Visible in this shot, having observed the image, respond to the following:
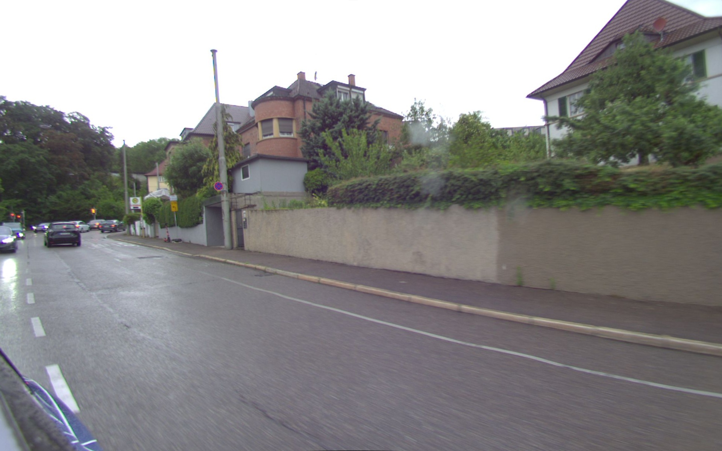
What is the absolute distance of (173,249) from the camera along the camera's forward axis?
2176 cm

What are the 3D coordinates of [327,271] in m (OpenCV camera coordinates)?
(-0.84, 1.38, 11.34)

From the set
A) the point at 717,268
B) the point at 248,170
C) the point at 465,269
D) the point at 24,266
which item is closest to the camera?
the point at 717,268

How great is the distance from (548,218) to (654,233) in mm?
1786

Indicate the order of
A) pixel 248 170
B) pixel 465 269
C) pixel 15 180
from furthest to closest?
pixel 15 180 > pixel 248 170 > pixel 465 269

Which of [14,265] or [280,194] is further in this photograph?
[280,194]

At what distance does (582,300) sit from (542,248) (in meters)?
1.25

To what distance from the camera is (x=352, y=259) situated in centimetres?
1160

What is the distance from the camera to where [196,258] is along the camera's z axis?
1694cm

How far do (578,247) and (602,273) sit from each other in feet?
2.09

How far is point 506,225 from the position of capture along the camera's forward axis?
848 cm

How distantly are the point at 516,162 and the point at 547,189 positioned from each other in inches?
47.7

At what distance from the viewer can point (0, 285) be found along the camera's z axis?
33.3ft

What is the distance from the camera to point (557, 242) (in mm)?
7887

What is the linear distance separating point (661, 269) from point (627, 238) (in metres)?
0.74

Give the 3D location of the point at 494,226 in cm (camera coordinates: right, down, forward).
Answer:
(320, 5, 864)

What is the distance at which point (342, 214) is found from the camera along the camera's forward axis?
12022mm

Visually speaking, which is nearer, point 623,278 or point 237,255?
point 623,278

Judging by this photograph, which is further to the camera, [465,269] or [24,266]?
[24,266]

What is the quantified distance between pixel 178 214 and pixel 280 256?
12.8 metres

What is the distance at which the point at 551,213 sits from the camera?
7981 millimetres

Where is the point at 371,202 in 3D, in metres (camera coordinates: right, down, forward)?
(0.49, -0.61, 11.09)

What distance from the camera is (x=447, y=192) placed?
9305 millimetres
